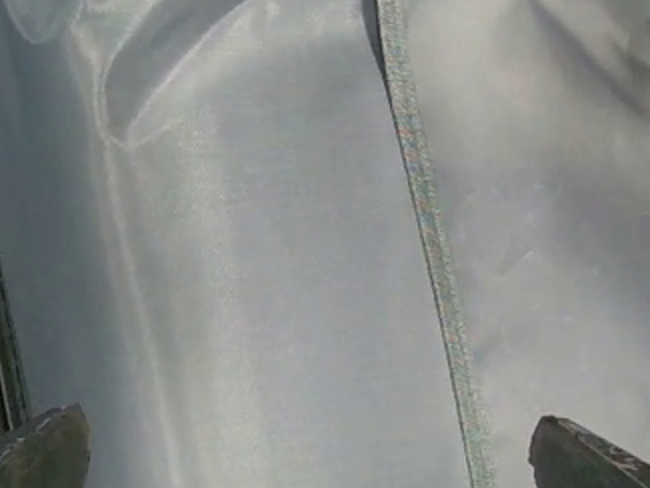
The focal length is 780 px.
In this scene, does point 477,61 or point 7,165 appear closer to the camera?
point 7,165

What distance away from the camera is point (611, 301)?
35.5 cm

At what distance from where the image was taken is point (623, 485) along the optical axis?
105mm

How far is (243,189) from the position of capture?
1.077ft

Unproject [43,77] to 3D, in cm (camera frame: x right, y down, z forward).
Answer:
(-11.1, -6.5, 31.6)

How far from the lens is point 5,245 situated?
0.997ft

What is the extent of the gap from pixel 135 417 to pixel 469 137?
0.186 meters

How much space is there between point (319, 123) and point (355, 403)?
120mm

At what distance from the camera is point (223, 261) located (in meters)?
0.323

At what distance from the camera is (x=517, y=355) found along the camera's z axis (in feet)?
1.128

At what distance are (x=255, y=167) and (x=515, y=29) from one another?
0.129m

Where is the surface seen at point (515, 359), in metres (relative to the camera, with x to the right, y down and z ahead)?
(0.084, 0.051, 0.343)

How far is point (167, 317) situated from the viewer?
0.316m

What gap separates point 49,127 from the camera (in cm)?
31.4

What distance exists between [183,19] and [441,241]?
0.465ft

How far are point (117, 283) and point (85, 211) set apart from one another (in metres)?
0.031

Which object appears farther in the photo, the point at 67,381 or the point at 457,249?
the point at 457,249

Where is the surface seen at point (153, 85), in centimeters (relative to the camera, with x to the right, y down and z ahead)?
(-7.0, -6.4, 32.6)

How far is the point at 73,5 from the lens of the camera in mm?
321

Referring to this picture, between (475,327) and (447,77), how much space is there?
0.109 metres
